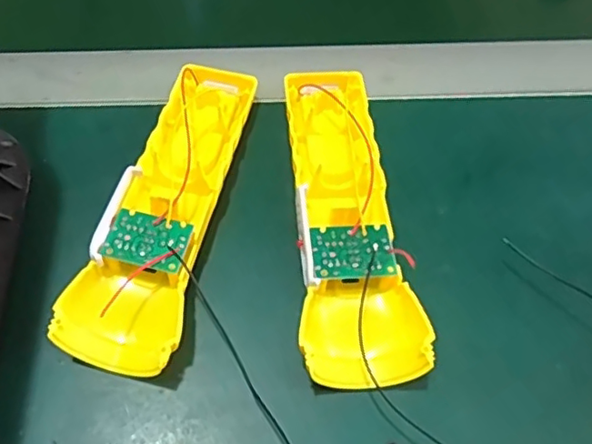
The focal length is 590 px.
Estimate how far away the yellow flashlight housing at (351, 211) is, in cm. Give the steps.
Edge pixels: (351, 71), (369, 390)
Physical span ≈ 15.1 cm
Apparent span = sqrt((369 - 351)^2 + (390 - 71)^2) = 320 px
Distance = focal length * physical span / apparent span = 590 * 15.1 / 320 = 27.8 cm
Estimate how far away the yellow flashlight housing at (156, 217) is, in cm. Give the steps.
Edge pixels: (197, 64), (103, 370)
Physical span ≈ 15.4 cm
Apparent span = sqrt((197 - 103)^2 + (370 - 64)^2) = 320 px
Distance = focal length * physical span / apparent span = 590 * 15.4 / 320 = 28.4 cm
